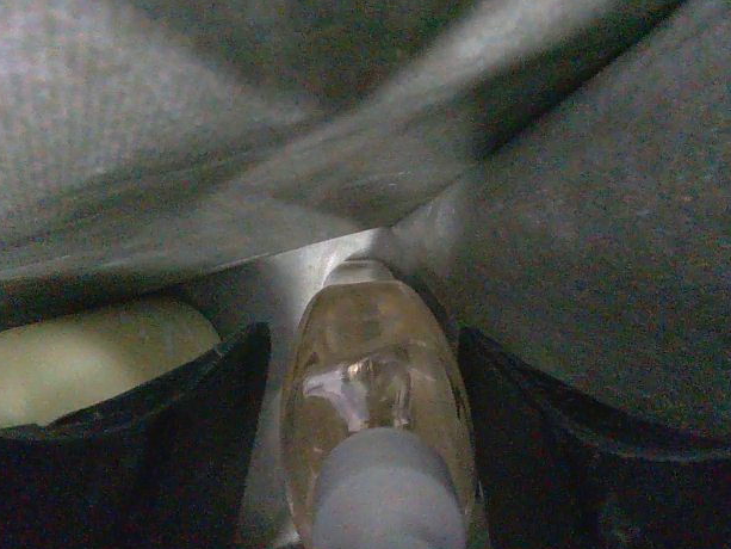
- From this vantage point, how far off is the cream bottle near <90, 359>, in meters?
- The depth is 0.149 m.
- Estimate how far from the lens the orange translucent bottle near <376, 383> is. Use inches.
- Looks like 4.2 in.
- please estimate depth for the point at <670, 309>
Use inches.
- It's 2.4 in away.
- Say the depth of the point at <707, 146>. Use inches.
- That's 1.9 in.
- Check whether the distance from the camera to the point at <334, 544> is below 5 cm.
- No.
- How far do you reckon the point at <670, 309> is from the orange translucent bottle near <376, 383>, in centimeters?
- ~6.3 cm
